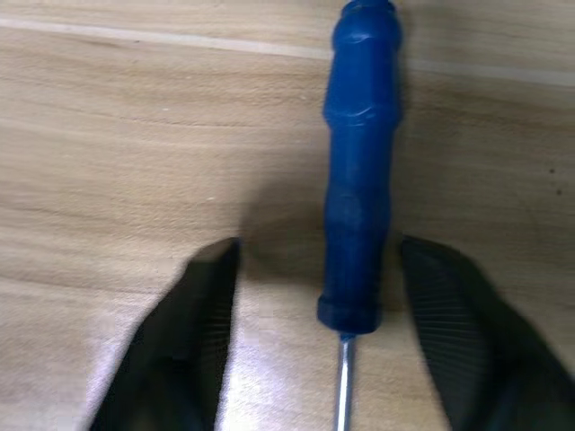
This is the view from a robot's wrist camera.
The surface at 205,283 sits 7.4 centimetres from the camera.
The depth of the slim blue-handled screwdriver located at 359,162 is 9.1 centimetres.
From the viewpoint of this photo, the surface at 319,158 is 10.4 centimetres away.
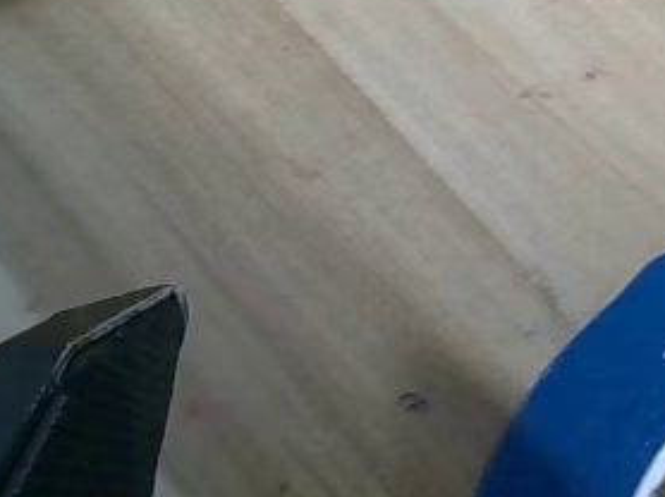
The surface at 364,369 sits 13.7 centimetres from the camera.
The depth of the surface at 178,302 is 10.3 centimetres.
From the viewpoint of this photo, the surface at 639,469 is 12.8 centimetres away.
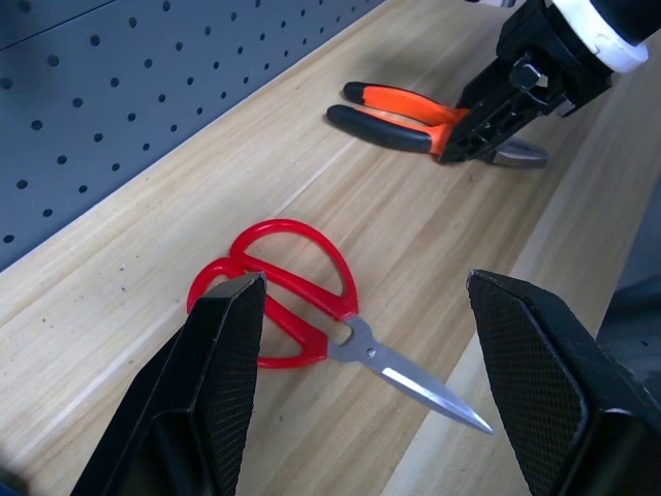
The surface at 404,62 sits 35.3 centimetres from the camera.
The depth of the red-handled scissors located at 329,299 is 21.9 centimetres.
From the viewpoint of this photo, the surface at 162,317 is 21.3 centimetres away.
